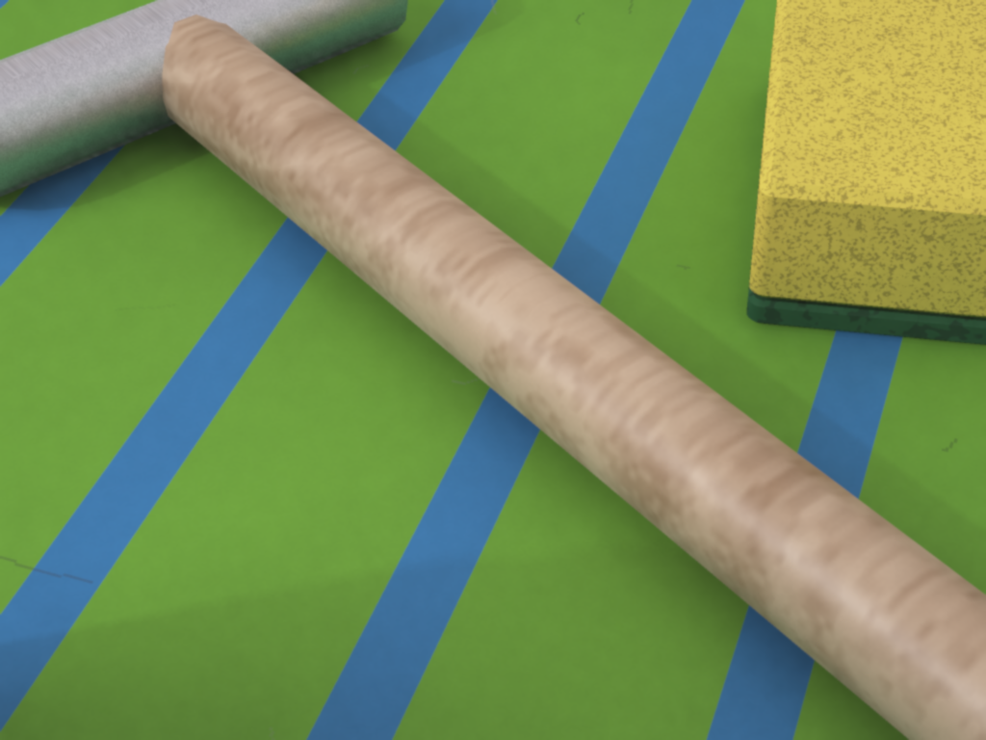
Quick one: depth of point (739, 185)? Give it in centimeters. Roughly is fine.
38 centimetres
How long would a straight line from point (958, 251) to point (441, 257) be? Give it in centimeters. Roughly is fine.
10 centimetres
I'd like the distance from the camera to point (370, 517). Give it in centimeters. Roughly is fine.
31 centimetres
Tell me how far into the scene point (764, 106) sits, measured from the camera. Give it in centimeters. Roughly is fine.
41 centimetres
How much is the distance from point (457, 483) to point (764, 106)? Give it in centimeters. Roughly is fine.
14 centimetres
is the camera less than 20 centimetres away from point (958, 251)
(Y/N)
N
the depth at point (457, 483)? Give it in centimeters. Roughly is fine.
32 centimetres
